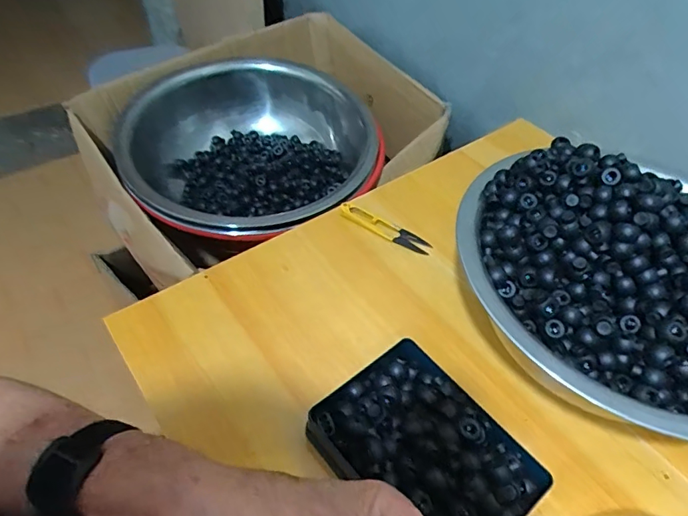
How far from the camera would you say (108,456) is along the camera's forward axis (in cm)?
24.6

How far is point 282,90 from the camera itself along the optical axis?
74.4 centimetres

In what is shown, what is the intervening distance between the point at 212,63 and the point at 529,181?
497 millimetres

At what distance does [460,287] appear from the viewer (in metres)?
0.466

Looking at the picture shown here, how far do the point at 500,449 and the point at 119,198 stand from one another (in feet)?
1.623

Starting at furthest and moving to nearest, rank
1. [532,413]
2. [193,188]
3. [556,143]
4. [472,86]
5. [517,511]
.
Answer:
[472,86]
[193,188]
[556,143]
[532,413]
[517,511]

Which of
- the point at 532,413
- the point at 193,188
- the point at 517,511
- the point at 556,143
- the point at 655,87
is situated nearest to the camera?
the point at 517,511

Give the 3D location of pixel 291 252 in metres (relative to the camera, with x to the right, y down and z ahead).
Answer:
(-0.053, -0.006, 0.477)

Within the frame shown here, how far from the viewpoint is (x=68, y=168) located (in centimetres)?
122.2

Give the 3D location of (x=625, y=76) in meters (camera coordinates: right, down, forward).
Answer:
(0.325, -0.210, 0.549)

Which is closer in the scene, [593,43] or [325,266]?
[325,266]

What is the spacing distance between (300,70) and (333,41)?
0.104 m

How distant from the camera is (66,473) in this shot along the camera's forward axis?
0.247 meters

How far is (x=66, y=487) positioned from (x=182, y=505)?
0.244 feet

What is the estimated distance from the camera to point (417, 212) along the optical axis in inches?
25.21

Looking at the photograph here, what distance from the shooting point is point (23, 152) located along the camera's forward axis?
1.304m

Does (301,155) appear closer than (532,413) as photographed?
No

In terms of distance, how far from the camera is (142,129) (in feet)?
2.191

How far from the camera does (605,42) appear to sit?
54.5 cm

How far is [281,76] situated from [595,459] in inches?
24.84

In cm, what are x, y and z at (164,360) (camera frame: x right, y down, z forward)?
(-14.9, 8.5, 39.3)

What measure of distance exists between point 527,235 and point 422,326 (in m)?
0.122

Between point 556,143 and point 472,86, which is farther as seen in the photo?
point 472,86
